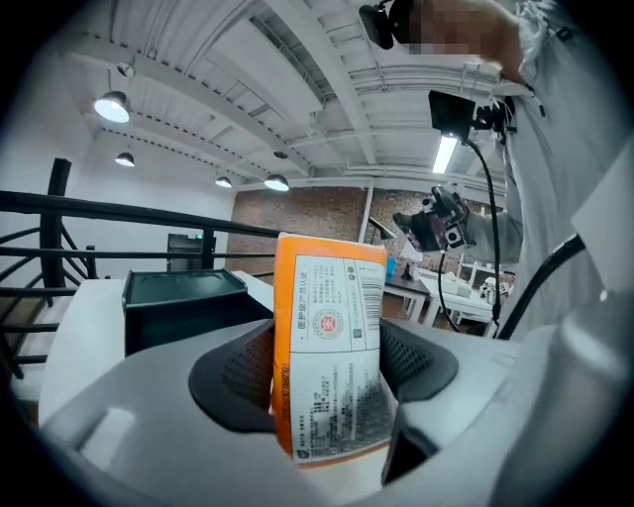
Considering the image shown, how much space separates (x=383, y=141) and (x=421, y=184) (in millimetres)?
1293

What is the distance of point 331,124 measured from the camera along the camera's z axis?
86.58 inches

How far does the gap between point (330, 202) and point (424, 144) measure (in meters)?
2.54

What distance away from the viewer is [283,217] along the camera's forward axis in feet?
15.13

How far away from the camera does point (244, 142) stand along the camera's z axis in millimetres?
2959

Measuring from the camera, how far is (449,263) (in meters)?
2.58

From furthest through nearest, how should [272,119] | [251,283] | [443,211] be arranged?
[272,119] → [251,283] → [443,211]

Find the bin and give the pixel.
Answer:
[183,302]

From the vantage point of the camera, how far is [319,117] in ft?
6.77

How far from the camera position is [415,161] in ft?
8.63

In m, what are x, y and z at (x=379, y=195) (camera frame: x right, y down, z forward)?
(1.423, -1.341, 3.261)

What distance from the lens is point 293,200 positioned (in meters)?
4.42

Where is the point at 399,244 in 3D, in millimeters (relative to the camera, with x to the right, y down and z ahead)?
(1790, -185, 3103)

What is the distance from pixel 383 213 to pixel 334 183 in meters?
1.49

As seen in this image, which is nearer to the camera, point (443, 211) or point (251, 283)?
point (443, 211)

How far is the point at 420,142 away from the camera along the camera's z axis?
6.587 ft

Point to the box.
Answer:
(332, 328)

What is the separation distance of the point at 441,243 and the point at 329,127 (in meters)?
3.06

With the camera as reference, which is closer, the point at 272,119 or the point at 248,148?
the point at 272,119
